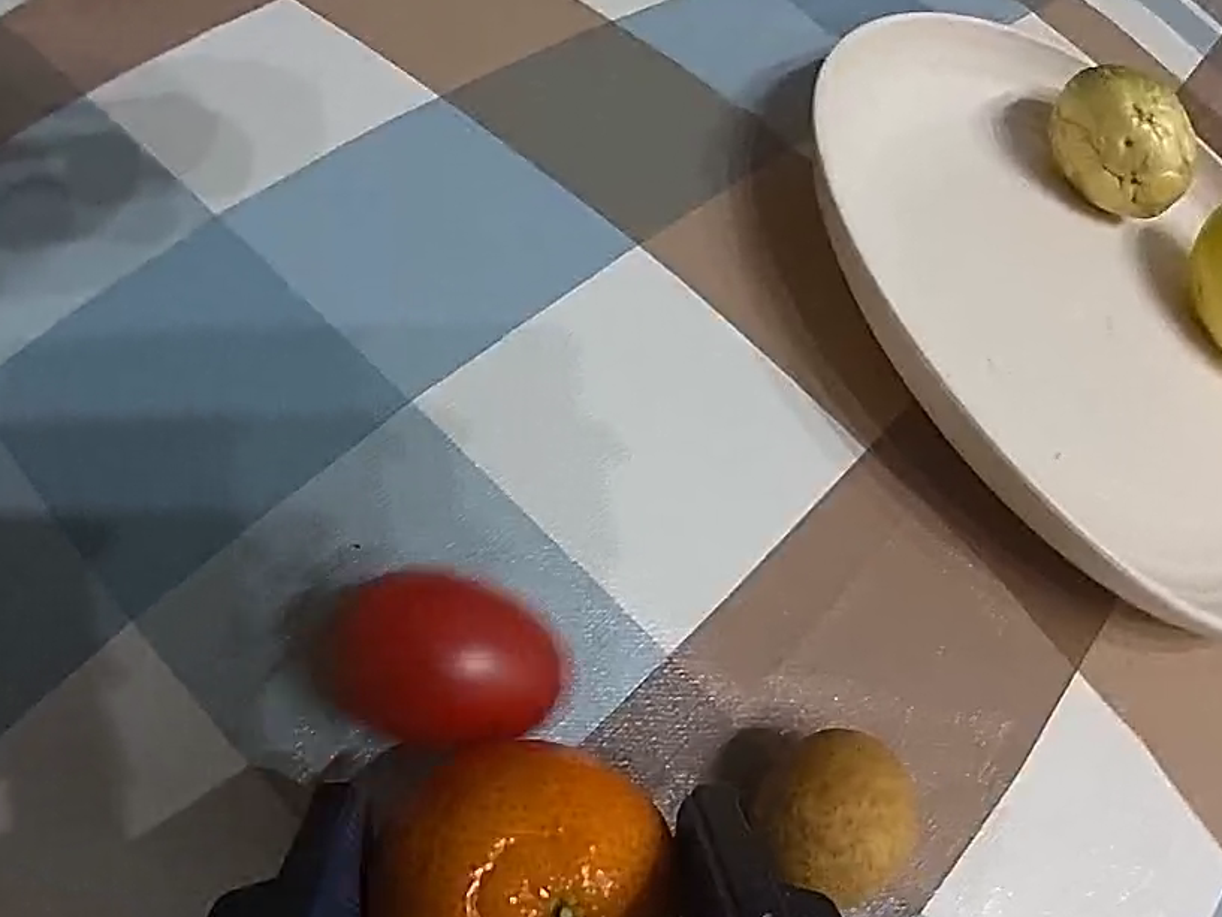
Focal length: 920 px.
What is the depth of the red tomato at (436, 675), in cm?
12.4
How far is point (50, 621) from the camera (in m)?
0.15
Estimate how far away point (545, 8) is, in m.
0.23
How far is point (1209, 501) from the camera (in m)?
0.19
